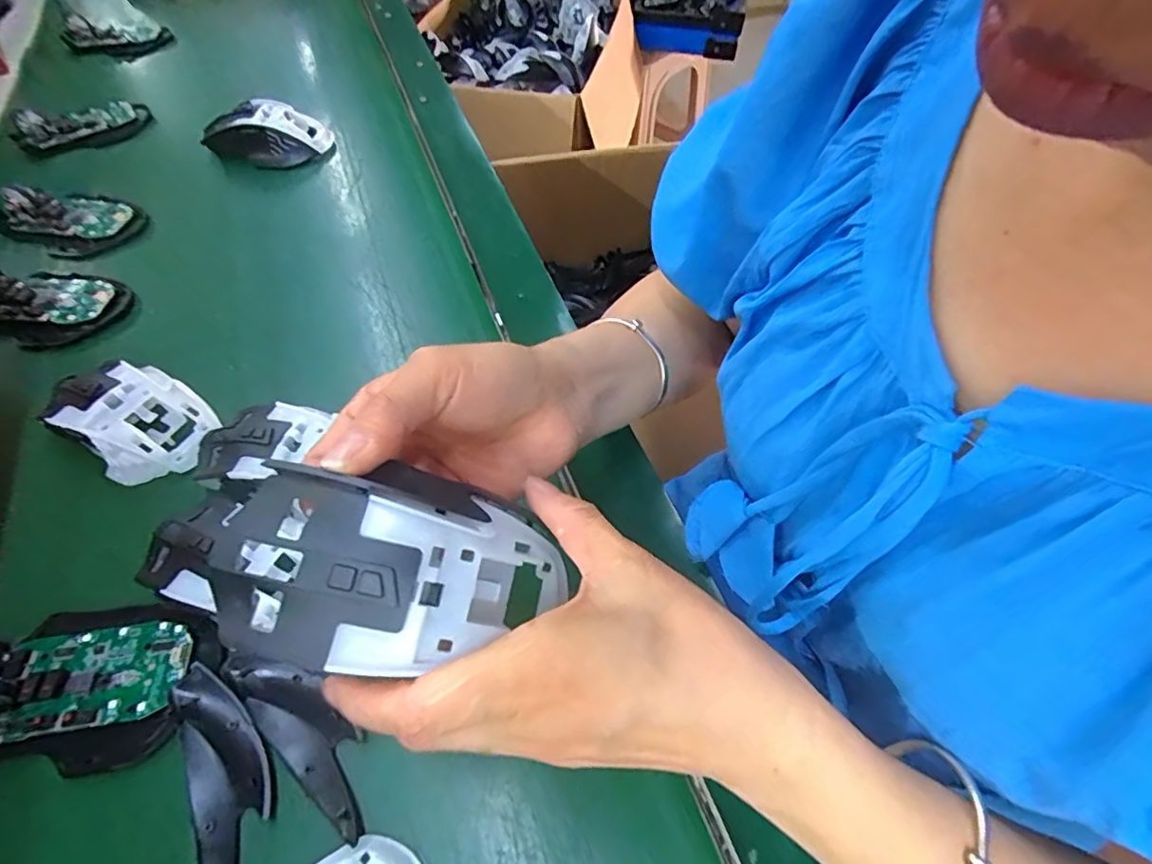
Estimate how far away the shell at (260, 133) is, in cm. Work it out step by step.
Edges: (212, 121), (333, 150)
True span ≈ 11.8 cm
Span in the image = √((333 − 212)² + (150 − 121)²) = 124 px
Focal length ≈ 550 px
Depth = focal length × true span / span in the image = 550 × 11.8 / 124 = 52.3 cm
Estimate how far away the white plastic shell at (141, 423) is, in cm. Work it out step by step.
Edges: (70, 375), (186, 472)
True span ≈ 9.3 cm
Span in the image = √((186 − 70)² + (472 − 375)²) = 151 px
Depth = focal length × true span / span in the image = 550 × 9.3 / 151 = 33.9 cm
